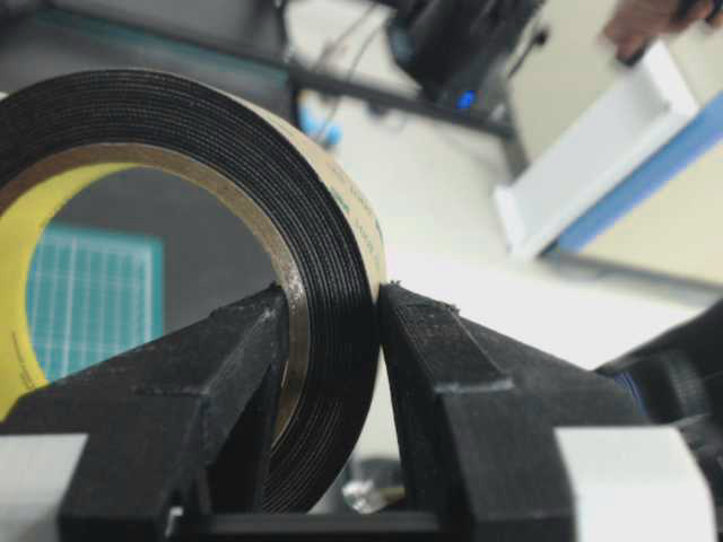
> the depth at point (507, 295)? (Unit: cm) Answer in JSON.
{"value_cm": 183.5}
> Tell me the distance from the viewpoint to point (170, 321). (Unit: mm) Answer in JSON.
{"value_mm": 494}
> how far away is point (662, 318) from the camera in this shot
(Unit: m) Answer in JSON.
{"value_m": 2.090}
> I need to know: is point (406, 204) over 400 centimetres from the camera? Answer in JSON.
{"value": false}
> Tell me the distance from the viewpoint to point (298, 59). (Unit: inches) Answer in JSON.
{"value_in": 27.7}
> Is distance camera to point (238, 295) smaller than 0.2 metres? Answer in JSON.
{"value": false}
